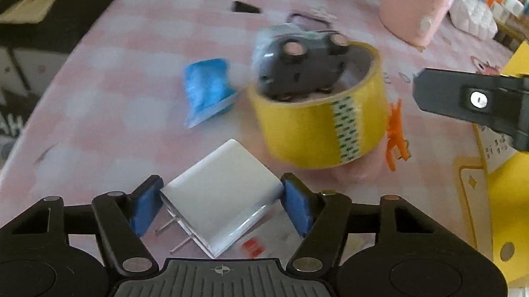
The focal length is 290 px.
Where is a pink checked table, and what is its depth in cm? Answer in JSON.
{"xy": [130, 60], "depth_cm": 23.7}
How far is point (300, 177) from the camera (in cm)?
18.6
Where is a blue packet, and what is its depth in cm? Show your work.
Pixel: (207, 85)
Endpoints: (186, 96), (231, 85)
Size in pixels = √((231 - 186)² + (96 - 85)²) = 46 px
Actual size ≈ 3.3 cm
Depth = focal length · actual size / size in pixels = 290 · 3.3 / 46 = 20.8 cm
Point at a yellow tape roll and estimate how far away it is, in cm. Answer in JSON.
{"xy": [320, 121], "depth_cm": 13.8}
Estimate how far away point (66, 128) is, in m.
0.188
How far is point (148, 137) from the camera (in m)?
0.193
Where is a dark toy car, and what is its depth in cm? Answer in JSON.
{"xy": [304, 68], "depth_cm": 15.2}
